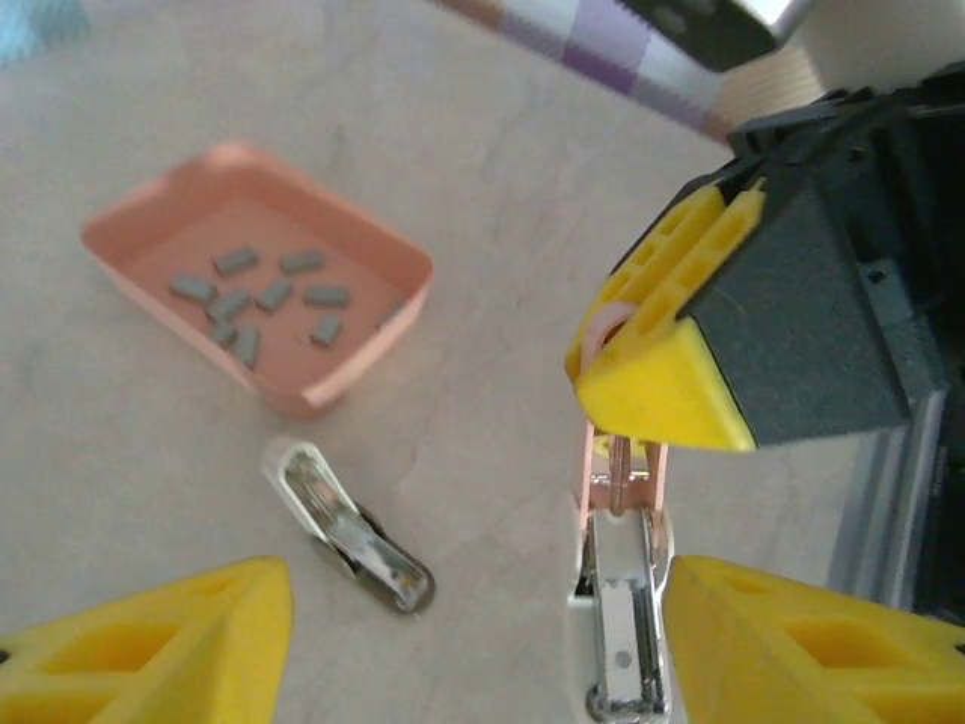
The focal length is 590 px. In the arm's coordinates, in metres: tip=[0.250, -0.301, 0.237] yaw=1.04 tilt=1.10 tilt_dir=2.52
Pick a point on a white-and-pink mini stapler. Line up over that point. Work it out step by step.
White-and-pink mini stapler: pixel (626, 604)
Where the gripper would land: below the picture
Error right in the picture ≈ 0.051 m
Error up in the picture ≈ 0.015 m
Picture right, in the arm's axes = (cos(yaw), sin(yaw)) = (cos(1.04), sin(1.04)) = (0.506, 0.862)
Picture up, in the arm's axes = (-sin(yaw), cos(yaw)) = (-0.862, 0.506)
Move = error right · picture right + error up · picture up = 0.051 · (0.506, 0.862) + 0.015 · (-0.862, 0.506) = (0.013, 0.052) m
Target = tip + move = (0.250, -0.301) + (0.013, 0.052) = (0.263, -0.249) m
Length of the move = √(0.013² + 0.052²) = 0.054 m
Already lined up (within 0.02 m)? 0.054 ≥ 0.02, so no
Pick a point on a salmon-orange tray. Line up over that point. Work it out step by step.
Salmon-orange tray: pixel (355, 355)
Where the gripper would land: below the picture
Error right in the picture ≈ -0.037 m
Error up in the picture ≈ 0.170 m
Picture right, in the arm's axes = (cos(yaw), sin(yaw)) = (cos(1.04), sin(1.04)) = (0.506, 0.862)
Picture up, in the arm's axes = (-sin(yaw), cos(yaw)) = (-0.862, 0.506)
Move = error right · picture right + error up · picture up = -0.037 · (0.506, 0.862) + 0.170 · (-0.862, 0.506) = (-0.165, 0.054) m
Target = tip + move = (0.250, -0.301) + (-0.165, 0.054) = (0.085, -0.247) m
Length of the move = √((-0.165)² + 0.054²) = 0.174 m
Already lined up (within 0.02 m)? 0.174 ≥ 0.02, so no
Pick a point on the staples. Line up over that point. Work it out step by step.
Staples: pixel (273, 294)
Where the gripper would land: below the picture
Error right in the picture ≈ -0.097 m
Error up in the picture ≈ 0.236 m
Picture right, in the arm's axes = (cos(yaw), sin(yaw)) = (cos(1.04), sin(1.04)) = (0.506, 0.862)
Picture up, in the arm's axes = (-sin(yaw), cos(yaw)) = (-0.862, 0.506)
Move = error right · picture right + error up · picture up = -0.097 · (0.506, 0.862) + 0.236 · (-0.862, 0.506) = (-0.253, 0.036) m
Target = tip + move = (0.250, -0.301) + (-0.253, 0.036) = (-0.003, -0.265) m
Length of the move = √((-0.253)² + 0.036²) = 0.256 m
Already lined up (within 0.02 m)? 0.256 ≥ 0.02, so no
